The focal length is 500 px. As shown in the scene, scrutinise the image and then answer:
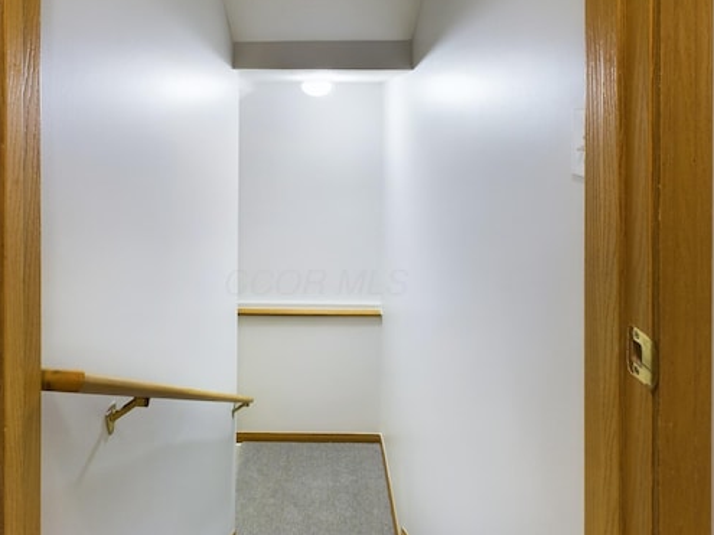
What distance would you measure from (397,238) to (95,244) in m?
2.28

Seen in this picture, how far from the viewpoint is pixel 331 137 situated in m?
3.95

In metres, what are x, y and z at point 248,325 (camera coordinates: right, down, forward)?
(-0.86, 0.46, 3.90)

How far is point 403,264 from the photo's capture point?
290cm

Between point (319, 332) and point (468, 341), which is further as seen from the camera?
point (319, 332)

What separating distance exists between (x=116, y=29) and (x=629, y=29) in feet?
3.17

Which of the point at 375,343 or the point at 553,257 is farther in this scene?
the point at 375,343

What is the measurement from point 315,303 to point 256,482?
1400mm

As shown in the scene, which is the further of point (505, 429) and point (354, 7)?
point (354, 7)

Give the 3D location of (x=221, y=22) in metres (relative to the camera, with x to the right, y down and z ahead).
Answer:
(-0.65, -1.16, 2.35)

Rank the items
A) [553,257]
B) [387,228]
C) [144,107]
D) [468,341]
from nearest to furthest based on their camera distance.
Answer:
[553,257] < [144,107] < [468,341] < [387,228]

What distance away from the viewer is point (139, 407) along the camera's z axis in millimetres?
1196

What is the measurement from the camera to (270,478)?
11.3 ft

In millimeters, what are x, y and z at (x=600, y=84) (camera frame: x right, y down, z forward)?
(317, -240, 691)

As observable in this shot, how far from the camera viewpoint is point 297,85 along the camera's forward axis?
12.9ft

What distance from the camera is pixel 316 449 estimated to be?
3882mm

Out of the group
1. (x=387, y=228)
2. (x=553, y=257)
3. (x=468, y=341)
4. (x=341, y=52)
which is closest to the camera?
(x=553, y=257)

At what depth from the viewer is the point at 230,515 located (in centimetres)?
235

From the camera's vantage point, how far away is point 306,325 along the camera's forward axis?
394 cm

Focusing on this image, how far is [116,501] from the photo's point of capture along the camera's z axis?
1.05m

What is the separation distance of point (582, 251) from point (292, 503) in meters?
2.87

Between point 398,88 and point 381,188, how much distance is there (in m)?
0.90

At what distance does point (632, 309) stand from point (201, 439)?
1.63 meters
